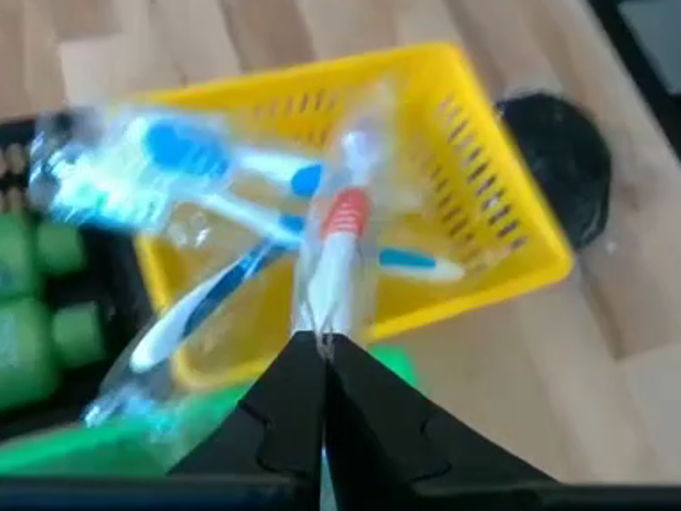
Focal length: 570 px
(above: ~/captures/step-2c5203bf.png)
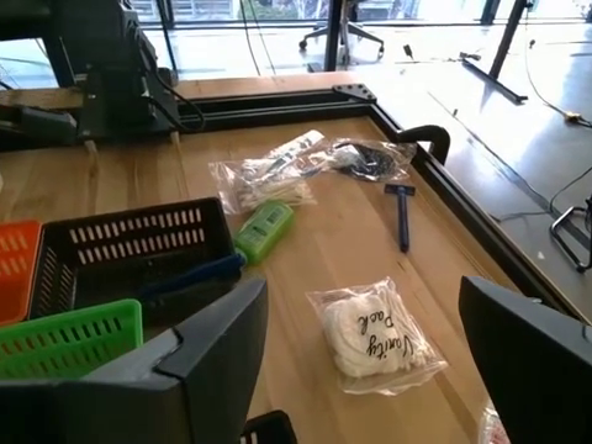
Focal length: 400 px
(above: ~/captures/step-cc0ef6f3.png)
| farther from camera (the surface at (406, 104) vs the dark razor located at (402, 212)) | the surface at (406, 104) |
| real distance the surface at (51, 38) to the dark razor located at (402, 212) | 77.0 cm |
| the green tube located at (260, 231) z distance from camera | 41.7 cm |
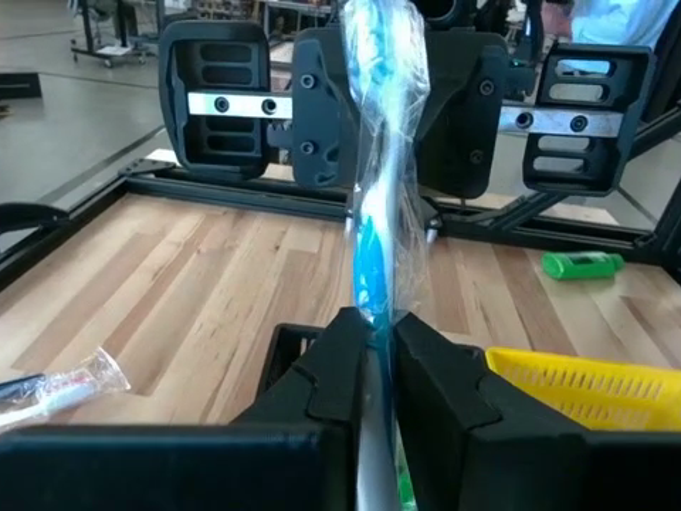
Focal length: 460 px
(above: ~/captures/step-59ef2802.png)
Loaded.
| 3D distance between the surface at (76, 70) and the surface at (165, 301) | 558.0 cm |
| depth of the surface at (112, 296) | 43.2 cm |
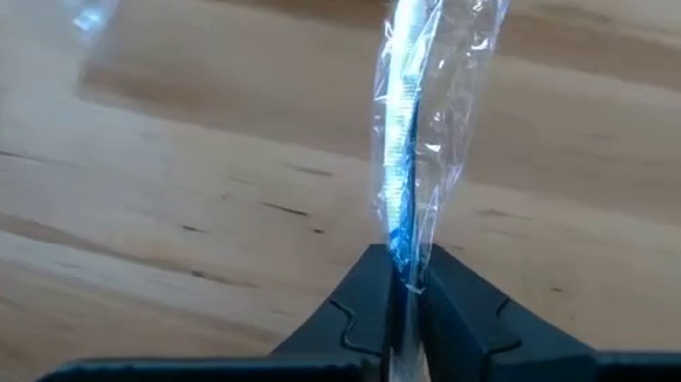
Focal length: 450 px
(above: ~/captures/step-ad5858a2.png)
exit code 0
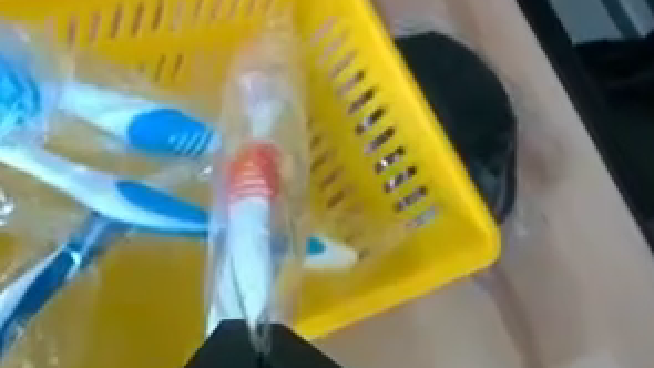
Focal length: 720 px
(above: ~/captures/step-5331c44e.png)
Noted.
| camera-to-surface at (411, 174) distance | 23.2 cm |
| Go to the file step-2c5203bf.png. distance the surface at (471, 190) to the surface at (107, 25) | 20.4 cm |
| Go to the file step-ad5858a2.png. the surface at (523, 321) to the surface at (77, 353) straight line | 13.0 cm |
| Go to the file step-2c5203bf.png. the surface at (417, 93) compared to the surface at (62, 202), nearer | the surface at (62, 202) |
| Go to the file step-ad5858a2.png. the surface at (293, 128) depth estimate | 14.2 cm |
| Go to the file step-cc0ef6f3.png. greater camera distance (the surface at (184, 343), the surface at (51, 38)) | the surface at (51, 38) |
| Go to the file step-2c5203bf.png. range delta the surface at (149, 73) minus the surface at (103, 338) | 7.7 cm |
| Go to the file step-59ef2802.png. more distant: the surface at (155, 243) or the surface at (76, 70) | the surface at (76, 70) |
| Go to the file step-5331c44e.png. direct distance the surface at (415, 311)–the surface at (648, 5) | 60.6 cm |
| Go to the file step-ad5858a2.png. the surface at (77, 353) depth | 13.6 cm |
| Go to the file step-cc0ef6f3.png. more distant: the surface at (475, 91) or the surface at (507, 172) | the surface at (475, 91) |
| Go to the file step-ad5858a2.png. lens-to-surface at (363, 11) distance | 14.7 cm |
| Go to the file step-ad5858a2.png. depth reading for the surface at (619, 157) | 13.3 cm |
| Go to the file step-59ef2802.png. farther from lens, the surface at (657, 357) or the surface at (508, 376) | the surface at (657, 357) |
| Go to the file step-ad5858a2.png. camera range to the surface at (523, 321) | 6.5 cm |
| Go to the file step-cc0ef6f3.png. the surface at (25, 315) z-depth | 29.8 cm |
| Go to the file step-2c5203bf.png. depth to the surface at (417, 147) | 28.5 cm |
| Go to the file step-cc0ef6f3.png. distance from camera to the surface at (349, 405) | 30.7 cm |
